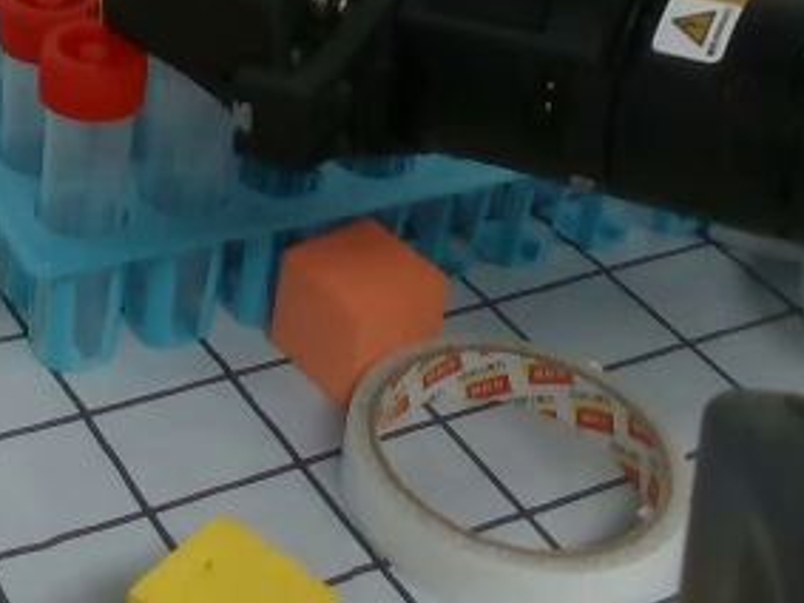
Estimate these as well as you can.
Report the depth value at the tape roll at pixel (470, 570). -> About 435 mm.
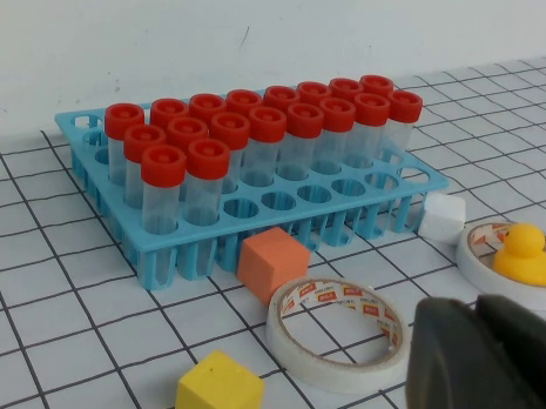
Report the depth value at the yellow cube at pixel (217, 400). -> About 381 mm.
